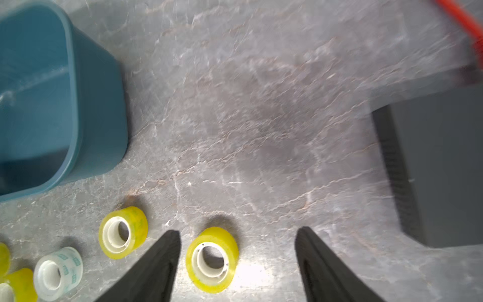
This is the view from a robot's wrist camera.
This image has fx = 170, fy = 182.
> Does the left half of the photo contain more or less of the yellow roll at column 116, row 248 than the right half? Format: JSON
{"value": "more"}
> If this photo were printed on thin paper and viewed from the printed side, on which side would the yellow roll be: left or right? Format: JSON
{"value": "left"}
> Moving sideways at a steady speed, the teal storage box at column 64, row 125 would exit the picture slowest by heading which way, left or right? Format: JSON
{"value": "right"}
